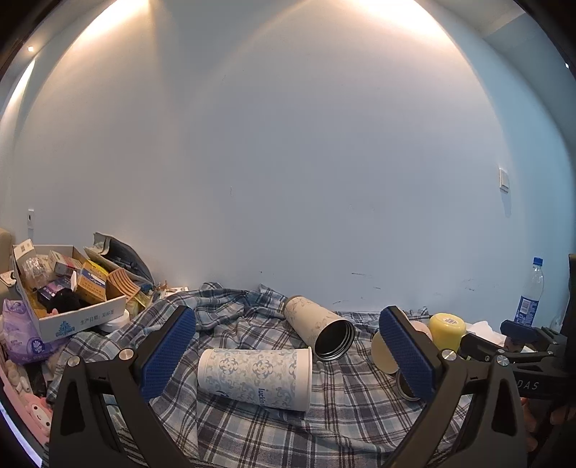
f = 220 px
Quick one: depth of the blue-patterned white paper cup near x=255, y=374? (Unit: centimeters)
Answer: 21.3cm
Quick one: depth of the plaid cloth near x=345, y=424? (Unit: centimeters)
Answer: 20.0cm
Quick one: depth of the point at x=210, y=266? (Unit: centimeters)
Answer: 55.7cm
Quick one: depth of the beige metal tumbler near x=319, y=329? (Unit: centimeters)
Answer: 34.0cm
